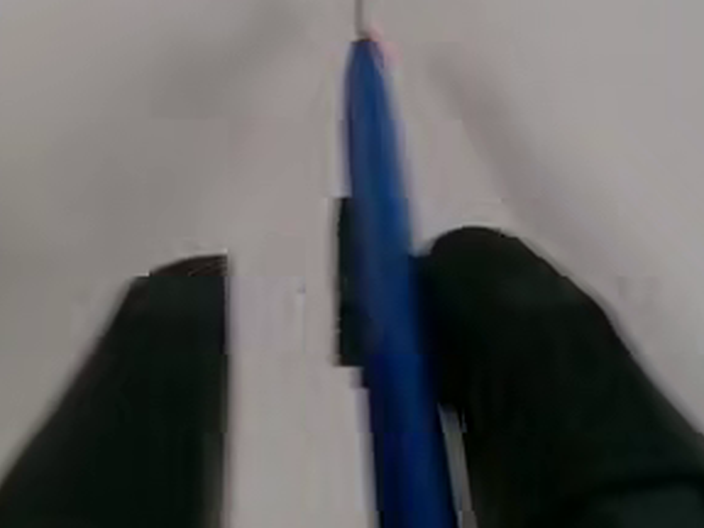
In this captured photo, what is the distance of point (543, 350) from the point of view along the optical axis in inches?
2.84

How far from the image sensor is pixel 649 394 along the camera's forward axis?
2.69 inches

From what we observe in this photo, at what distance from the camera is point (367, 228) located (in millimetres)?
97

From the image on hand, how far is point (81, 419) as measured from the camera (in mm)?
65

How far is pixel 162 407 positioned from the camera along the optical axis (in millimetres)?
66

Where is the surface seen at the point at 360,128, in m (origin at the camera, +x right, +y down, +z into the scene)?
(0.001, -0.016, 0.110)

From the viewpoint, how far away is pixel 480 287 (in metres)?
0.082

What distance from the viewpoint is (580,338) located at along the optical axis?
0.240 ft

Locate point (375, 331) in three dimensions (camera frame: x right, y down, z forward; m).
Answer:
(0.002, 0.006, 0.088)

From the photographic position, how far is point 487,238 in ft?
0.295

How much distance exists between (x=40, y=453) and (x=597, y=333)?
4.2 cm

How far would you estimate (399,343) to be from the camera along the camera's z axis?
8.7 centimetres

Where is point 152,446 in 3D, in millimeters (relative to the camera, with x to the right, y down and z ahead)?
(-13, 12, 63)
